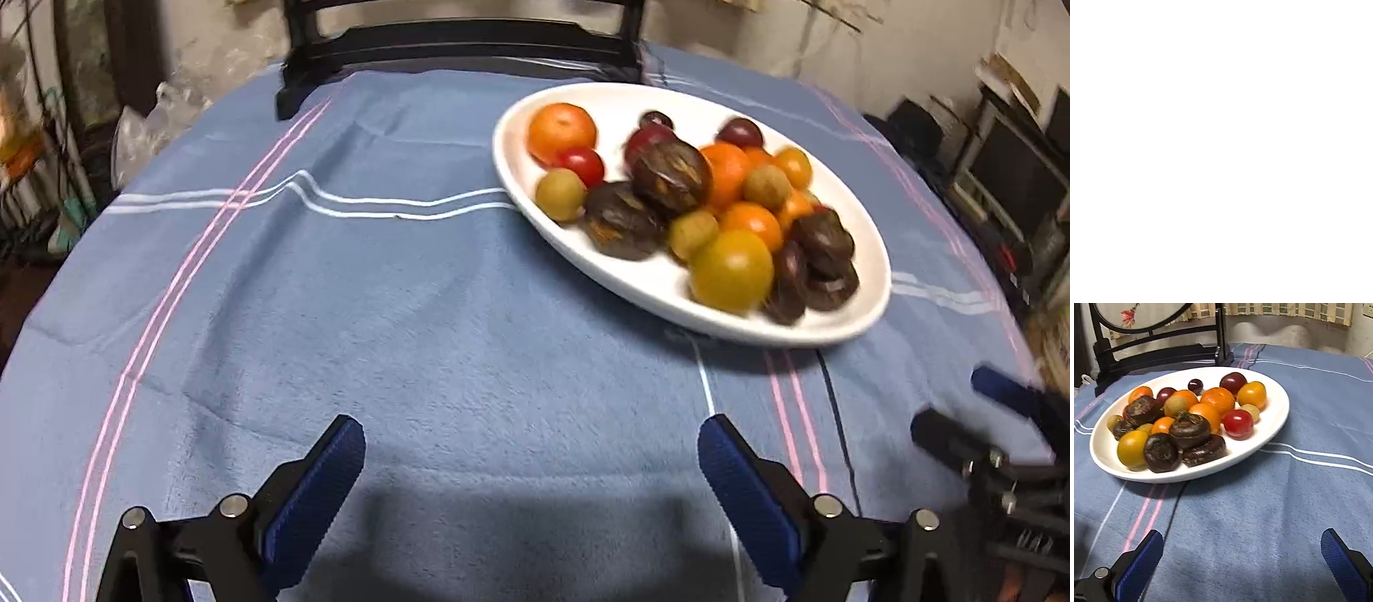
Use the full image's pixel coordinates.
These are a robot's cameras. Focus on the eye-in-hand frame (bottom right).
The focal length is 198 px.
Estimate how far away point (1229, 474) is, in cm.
18.8
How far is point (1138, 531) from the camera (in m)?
0.150
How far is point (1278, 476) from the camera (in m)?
0.183
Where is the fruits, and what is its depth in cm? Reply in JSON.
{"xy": [1184, 417], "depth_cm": 16.2}
